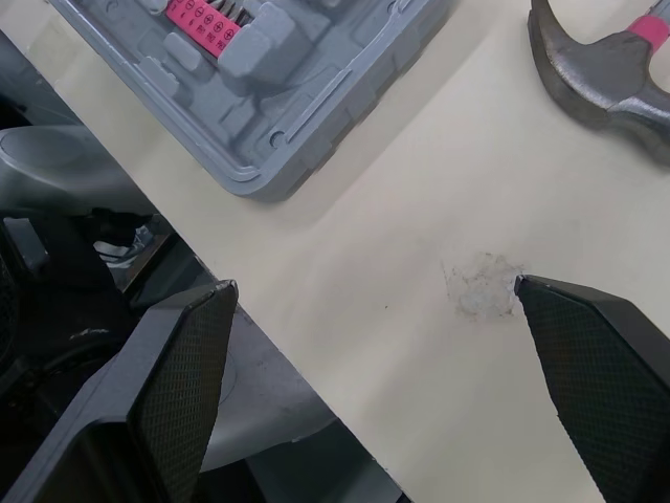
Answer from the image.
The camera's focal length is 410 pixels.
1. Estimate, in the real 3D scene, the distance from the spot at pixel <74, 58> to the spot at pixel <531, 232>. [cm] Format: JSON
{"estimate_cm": 27.5}
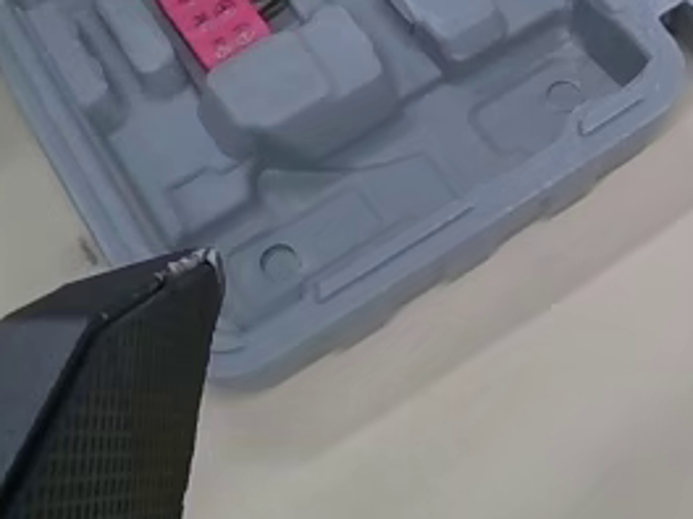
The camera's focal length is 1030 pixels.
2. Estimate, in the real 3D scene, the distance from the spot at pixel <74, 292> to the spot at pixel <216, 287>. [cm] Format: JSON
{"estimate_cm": 2.0}
